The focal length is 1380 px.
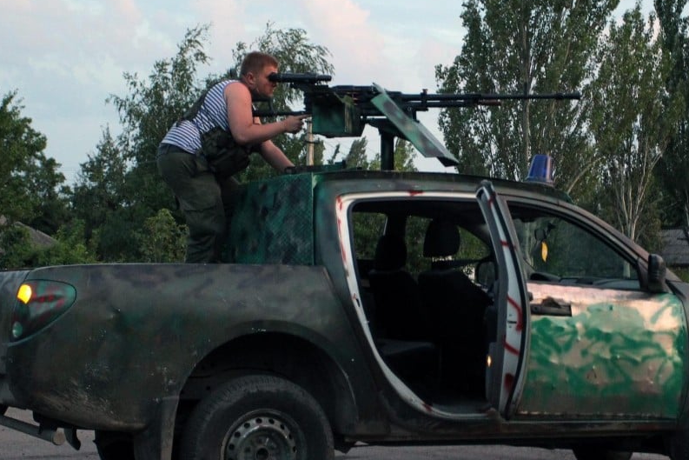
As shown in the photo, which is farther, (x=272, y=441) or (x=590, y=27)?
(x=590, y=27)

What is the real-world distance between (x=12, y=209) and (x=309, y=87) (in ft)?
134

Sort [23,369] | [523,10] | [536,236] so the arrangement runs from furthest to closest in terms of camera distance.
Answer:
[523,10], [536,236], [23,369]

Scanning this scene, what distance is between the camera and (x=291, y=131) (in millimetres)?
7894

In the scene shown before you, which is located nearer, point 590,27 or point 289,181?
point 289,181

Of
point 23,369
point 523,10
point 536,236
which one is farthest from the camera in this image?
point 523,10

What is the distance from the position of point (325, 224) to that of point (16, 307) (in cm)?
160

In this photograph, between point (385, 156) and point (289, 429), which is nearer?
point (289, 429)

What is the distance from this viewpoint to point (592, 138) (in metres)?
37.6

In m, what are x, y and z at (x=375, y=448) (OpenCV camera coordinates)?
(0.24, 1.68, 10.63)

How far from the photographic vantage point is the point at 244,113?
7.62 m

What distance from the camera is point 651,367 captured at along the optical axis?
7.46 meters

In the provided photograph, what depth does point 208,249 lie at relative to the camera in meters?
7.62

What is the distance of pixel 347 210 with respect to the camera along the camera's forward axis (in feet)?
23.1

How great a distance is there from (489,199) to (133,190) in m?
49.9

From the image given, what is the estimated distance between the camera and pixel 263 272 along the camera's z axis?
6.68 m

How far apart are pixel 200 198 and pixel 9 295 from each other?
4.81 feet

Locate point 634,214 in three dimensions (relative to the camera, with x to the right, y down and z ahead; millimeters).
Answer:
(9746, -527, 46142)

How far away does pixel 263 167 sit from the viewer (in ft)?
156

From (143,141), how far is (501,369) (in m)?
46.4

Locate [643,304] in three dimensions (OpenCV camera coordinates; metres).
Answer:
(1.64, 0.41, 7.51)

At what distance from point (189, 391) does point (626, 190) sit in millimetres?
40539

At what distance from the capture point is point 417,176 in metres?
7.35
